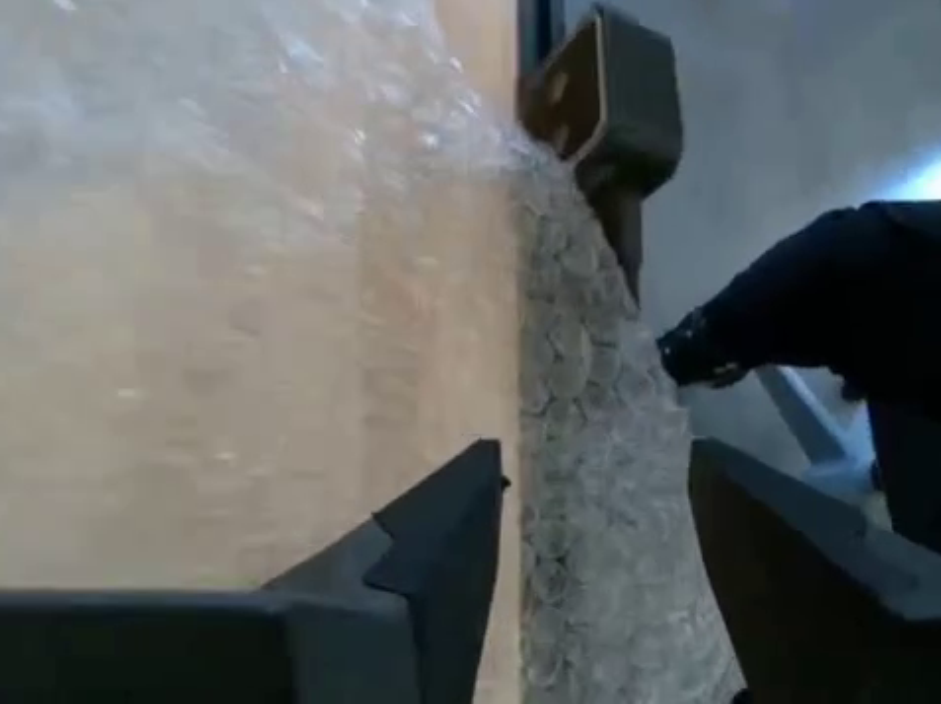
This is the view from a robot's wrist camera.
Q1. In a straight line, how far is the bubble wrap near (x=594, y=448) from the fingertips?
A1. 66 mm

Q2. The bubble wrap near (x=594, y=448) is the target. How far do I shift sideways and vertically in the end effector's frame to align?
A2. 11 mm right; 28 mm down

